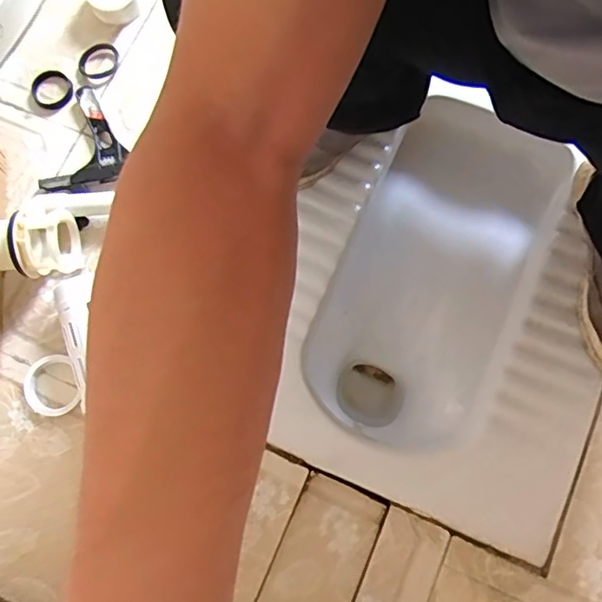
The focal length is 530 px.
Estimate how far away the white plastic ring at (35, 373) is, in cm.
63.9
